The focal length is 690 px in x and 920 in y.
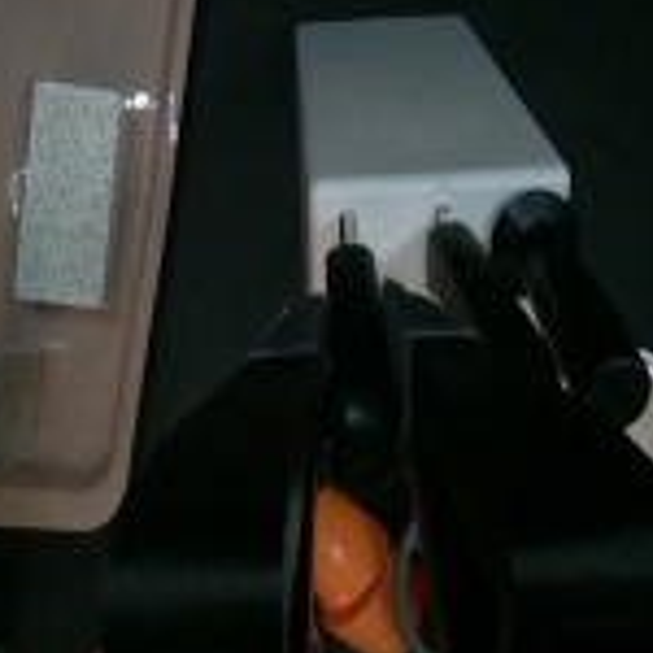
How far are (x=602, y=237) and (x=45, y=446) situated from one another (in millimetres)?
271

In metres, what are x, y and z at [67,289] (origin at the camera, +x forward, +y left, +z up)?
(0.293, 0.111, 0.012)

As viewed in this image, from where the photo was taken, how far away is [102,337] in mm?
316

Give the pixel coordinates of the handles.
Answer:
[459,237]

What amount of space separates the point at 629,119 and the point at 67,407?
0.29 m

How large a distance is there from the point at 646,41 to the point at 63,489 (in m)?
0.32

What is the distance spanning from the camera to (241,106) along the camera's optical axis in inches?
12.70

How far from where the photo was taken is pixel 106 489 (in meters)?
0.31

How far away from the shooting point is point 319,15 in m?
0.32

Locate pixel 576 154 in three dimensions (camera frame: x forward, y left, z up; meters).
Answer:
(0.327, -0.121, 0.062)

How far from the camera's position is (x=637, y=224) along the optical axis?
327 millimetres

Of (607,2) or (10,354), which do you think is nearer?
(10,354)

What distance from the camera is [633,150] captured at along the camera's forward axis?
1.074 feet

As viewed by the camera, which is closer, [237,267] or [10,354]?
[10,354]

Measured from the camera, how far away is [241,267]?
12.66 inches

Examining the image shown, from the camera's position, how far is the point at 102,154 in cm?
29.4
